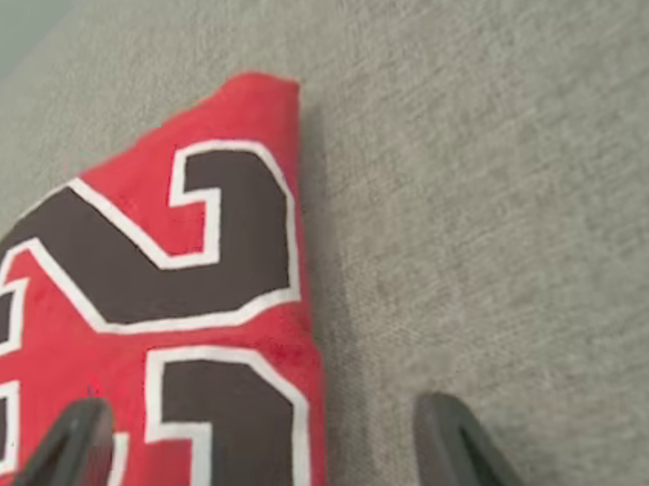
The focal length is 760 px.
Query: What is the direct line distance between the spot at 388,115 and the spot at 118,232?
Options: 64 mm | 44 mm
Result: 64 mm
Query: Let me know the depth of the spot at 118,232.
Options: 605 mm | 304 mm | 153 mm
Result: 153 mm
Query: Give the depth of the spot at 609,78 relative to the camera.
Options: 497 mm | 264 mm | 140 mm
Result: 140 mm
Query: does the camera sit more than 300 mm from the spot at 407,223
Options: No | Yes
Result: No
